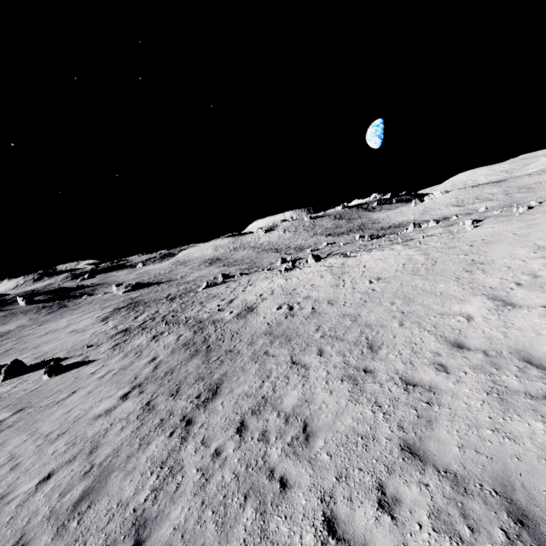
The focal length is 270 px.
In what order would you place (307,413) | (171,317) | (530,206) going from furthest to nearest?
(171,317) > (530,206) > (307,413)

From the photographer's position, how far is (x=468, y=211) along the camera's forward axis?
64.0m

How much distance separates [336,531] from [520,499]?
116 inches

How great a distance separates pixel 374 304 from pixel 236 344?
7.14 m

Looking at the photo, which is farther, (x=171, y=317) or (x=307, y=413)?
(x=171, y=317)

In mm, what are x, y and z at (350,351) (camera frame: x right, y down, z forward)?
(2813, 2875, 9945)

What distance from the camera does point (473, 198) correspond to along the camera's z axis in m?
73.7

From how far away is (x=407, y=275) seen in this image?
15320mm

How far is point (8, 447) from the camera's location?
10070 millimetres

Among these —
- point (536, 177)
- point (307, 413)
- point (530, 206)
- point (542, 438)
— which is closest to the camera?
point (542, 438)

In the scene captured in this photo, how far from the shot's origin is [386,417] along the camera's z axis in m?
6.57

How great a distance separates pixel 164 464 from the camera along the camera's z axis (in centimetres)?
717

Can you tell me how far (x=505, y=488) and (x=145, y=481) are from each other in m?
7.53

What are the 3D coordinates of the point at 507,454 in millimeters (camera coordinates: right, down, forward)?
(4242, 3284, 4945)

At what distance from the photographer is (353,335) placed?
11.0 meters

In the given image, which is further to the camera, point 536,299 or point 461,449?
point 536,299

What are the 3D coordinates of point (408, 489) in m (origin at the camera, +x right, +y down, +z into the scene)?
(2.42, 3.87, 4.89)

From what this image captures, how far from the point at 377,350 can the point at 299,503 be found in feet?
18.2

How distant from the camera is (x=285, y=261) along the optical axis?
47906 mm

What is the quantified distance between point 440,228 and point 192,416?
960 inches

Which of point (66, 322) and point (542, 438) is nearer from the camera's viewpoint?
point (542, 438)

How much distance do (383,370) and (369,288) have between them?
7914 mm

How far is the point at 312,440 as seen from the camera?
6.59 meters
